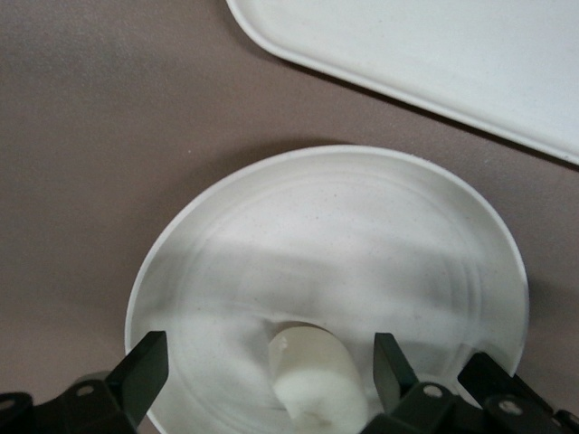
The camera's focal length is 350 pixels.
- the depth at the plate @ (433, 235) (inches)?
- Depth: 7.2 inches.
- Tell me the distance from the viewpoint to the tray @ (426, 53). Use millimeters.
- Roughly 154 millimeters from the viewpoint.
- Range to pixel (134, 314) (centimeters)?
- It's about 15.9 centimeters away.
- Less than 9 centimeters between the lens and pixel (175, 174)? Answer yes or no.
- No
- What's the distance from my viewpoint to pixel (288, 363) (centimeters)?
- 17.3 centimeters, roughly.
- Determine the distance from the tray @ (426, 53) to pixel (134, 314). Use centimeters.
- approx 17.6 centimeters
